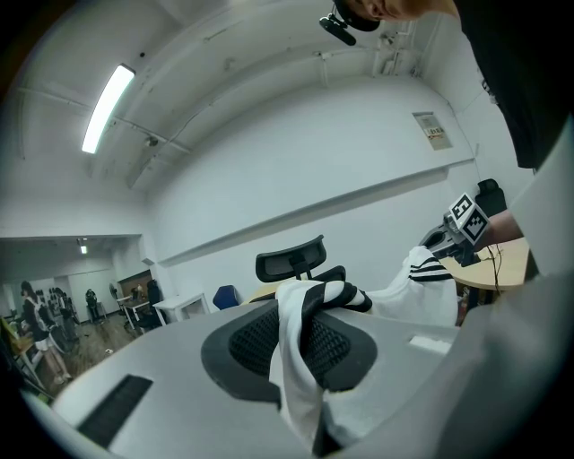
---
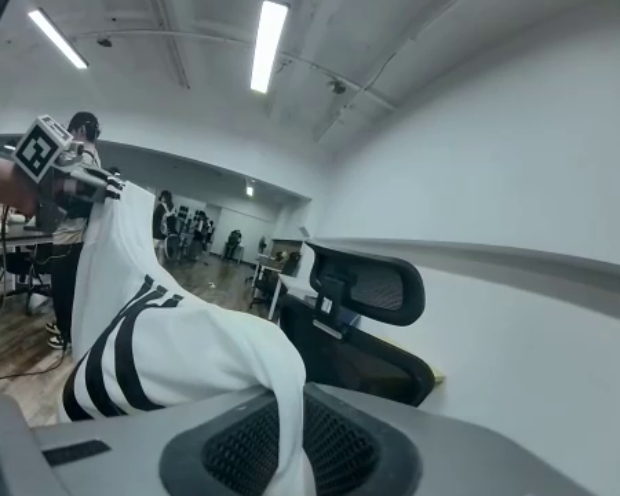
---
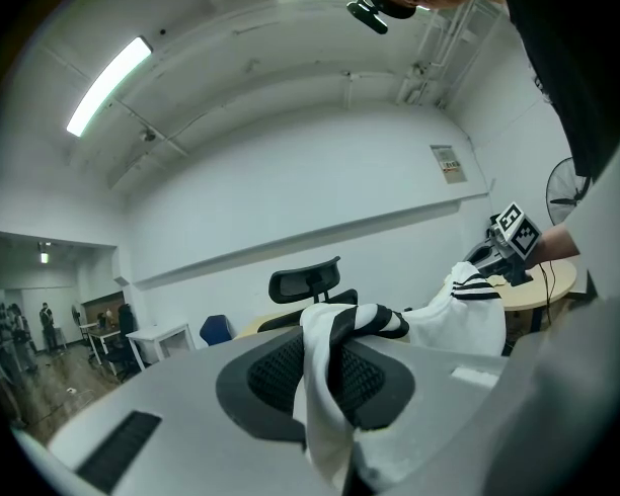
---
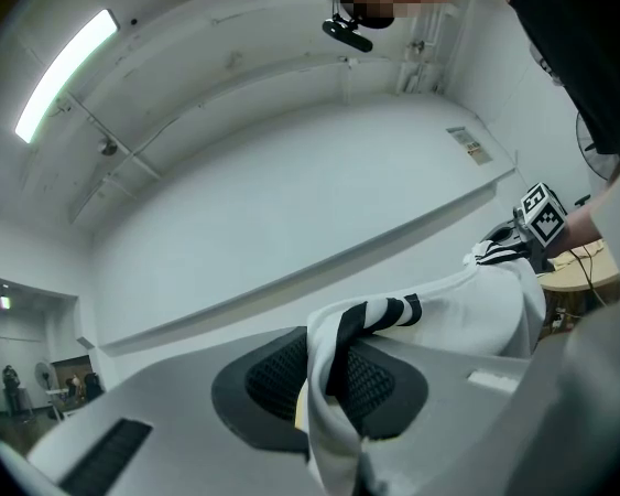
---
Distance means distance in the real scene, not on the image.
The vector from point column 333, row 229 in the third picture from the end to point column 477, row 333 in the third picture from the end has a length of seven feet.
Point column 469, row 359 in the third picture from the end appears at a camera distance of three feet.
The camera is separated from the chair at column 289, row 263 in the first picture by two feet.
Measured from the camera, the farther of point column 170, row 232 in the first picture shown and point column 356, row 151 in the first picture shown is point column 170, row 232 in the first picture shown.
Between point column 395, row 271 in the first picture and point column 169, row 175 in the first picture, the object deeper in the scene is point column 169, row 175 in the first picture.
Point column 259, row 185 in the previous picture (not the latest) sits five feet from the camera.
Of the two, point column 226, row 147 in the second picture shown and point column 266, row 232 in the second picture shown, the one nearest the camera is point column 226, row 147 in the second picture shown.
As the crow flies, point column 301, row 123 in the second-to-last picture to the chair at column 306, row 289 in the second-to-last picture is six feet.
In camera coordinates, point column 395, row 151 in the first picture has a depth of four feet.
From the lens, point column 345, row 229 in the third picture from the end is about nine feet away.
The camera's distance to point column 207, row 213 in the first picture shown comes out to six feet.
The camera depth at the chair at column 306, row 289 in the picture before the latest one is two feet.
